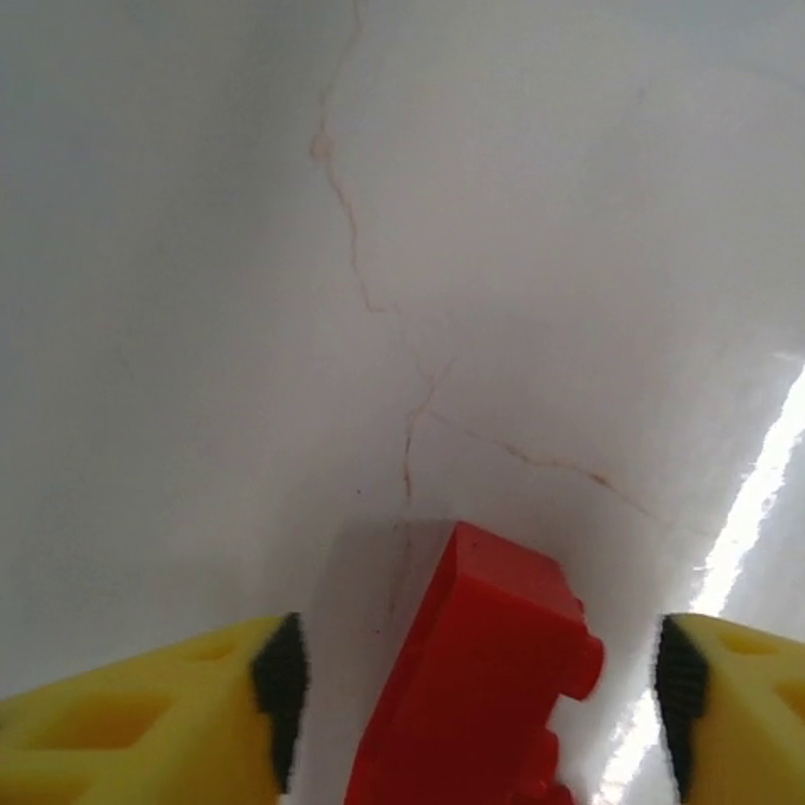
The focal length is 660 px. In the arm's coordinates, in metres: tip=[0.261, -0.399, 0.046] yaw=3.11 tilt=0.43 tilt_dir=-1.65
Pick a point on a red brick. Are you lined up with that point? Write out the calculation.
Red brick: pixel (467, 713)
Spot straight below the gripper: (478, 646)
Offset right in the image ~ -0.002 m
Offset up in the image ~ -0.007 m
Image right, in the arm's axes = (cos(yaw), sin(yaw)) = (cos(3.11), sin(3.11)) = (-1.000, 0.032)
Image up, in the arm's axes = (-sin(yaw), cos(yaw)) = (-0.032, -1.000)
Move = offset right * image right + offset up * image up = -0.002 * (-1.000, 0.032) + (-0.007) * (-0.032, -1.000) = (0.002, 0.007) m
Target = tip + move = (0.261, -0.399) + (0.002, 0.007) = (0.263, -0.392) m
Length of the move = sqrt(0.002**2 + 0.007**2) = 0.007 m
Lined up (within 0.02 m)? 0.007 < 0.02, so yes
